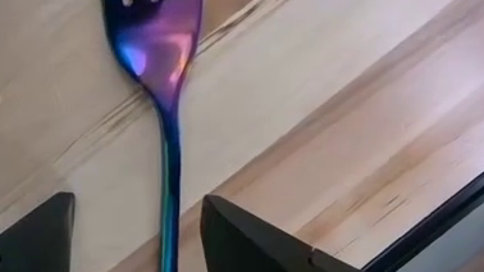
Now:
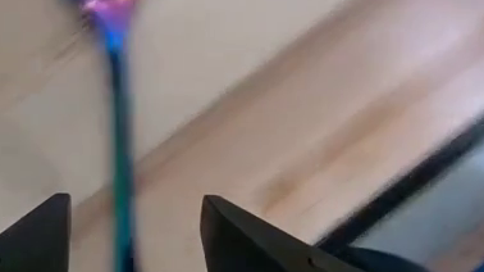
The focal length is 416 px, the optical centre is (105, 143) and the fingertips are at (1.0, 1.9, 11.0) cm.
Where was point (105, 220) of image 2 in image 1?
[150, 270]
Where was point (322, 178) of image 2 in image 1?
[352, 220]
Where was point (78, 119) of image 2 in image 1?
[129, 179]
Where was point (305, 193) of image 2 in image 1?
[337, 234]
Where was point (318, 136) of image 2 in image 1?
[347, 183]
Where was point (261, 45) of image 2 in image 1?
[296, 106]
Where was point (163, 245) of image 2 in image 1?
out of view
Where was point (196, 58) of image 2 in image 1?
[241, 117]
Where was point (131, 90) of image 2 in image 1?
[180, 149]
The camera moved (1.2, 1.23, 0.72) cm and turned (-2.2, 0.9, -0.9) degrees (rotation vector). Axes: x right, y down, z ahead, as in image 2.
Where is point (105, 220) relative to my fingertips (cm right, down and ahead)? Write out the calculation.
Match in image 1: (150, 270)
Lens distortion: small
Without the rotation = (150, 270) rotated by (2.2, -0.9, 0.9) degrees = (141, 253)
Shift in x = 141 - 105 = 36 px
Pixels from centre = 141 - 105 = 36 px
Depth = (focal length * move right - pixels from centre * move ahead) / shift = (416 * 1.2 - 36 * 0.72) / 36 = (499.2 - 25.92) / 36 = 473.28 / 36 = 13.1 cm
Right of the camera = (x - centre x) * depth / focal length = (105 - 105) * 13.1 / 416 = 0.0 cm
Down from the camera = (y - centre y) * depth / focal length = (220 - 143) * 13.1 / 416 = 2.4 cm
From the fingertips = (right, down, depth) - fingertips = (0.0, 2.4, 13.1) - (1.0, 1.9, 11.0) = (-1.0, 0.5, 2.1) cm
Would closing now pinch that exact spot? no
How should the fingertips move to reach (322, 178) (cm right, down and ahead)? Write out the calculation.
Match in image 1: (352, 220)
Lens distortion: small
Without the rotation = (352, 220) rotated by (2.2, -0.9, 0.9) degrees = (341, 207)
Shift in y = 207 - 178 = 29 px
Pixels from centre = 207 - 143 = 64 px
Depth = (focal length * move down - pixels from centre * move ahead) / shift = (416 * 1.23 - 64 * 0.72) / 29 = (511.68 - 46.08) / 29 = 465.6 / 29 = 16.1 cm
Right of the camera = (x - centre x) * depth / focal length = (322 - 105) * 16.1 / 416 = 8.4 cm
Down from the camera = (y - centre y) * depth / focal length = (178 - 143) * 16.1 / 416 = 1.4 cm
From the fingertips = (right, down, depth) - fingertips = (8.4, 1.4, 16.1) - (1.0, 1.9, 11.0) = (7.4, -0.5, 5.1) cm
Would closing now pinch that exact spot? no
